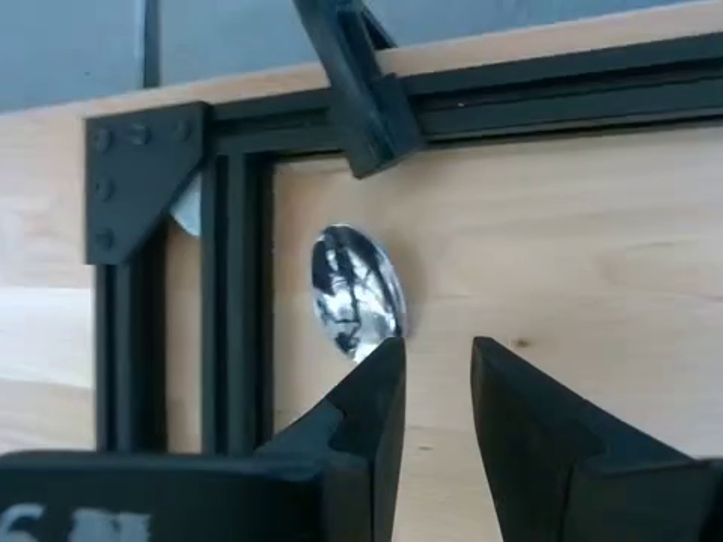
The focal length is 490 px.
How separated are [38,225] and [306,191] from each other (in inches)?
6.02

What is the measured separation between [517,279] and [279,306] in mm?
93

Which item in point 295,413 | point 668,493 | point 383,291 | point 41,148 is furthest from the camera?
point 41,148

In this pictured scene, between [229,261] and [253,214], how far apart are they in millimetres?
20

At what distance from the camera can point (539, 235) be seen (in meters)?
0.157

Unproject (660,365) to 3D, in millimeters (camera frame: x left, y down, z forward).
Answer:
(-91, 29, 142)

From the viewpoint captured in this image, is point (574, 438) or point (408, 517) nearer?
point (574, 438)

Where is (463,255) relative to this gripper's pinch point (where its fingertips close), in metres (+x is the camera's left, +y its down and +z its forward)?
(-0.019, -0.026, 0.059)

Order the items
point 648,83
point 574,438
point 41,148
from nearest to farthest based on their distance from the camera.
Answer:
point 574,438 → point 648,83 → point 41,148

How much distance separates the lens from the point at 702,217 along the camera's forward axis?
138 millimetres

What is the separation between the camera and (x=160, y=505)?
37mm

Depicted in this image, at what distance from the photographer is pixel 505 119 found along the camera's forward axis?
151mm

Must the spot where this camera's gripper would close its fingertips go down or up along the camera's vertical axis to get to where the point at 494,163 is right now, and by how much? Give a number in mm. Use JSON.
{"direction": "up", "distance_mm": 57}

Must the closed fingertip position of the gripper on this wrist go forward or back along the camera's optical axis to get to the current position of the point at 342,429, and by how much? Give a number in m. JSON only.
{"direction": "back", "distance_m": 0.044}

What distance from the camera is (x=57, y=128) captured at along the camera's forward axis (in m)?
0.248

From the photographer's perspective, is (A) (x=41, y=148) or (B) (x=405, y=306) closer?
(B) (x=405, y=306)

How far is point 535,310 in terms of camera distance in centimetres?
15.7

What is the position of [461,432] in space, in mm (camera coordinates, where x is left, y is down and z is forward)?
(-35, 56, 167)

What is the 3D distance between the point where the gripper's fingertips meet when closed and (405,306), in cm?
6.7

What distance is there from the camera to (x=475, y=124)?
0.507 feet

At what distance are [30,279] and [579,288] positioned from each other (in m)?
0.257

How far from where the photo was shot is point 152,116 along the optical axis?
0.195m

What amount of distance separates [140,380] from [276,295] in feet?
0.221

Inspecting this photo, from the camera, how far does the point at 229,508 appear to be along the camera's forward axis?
3.7 centimetres

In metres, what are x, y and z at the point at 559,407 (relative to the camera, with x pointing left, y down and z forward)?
(-0.029, 0.020, 0.070)

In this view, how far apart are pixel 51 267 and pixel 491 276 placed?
214 mm

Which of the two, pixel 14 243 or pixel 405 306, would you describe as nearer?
pixel 405 306
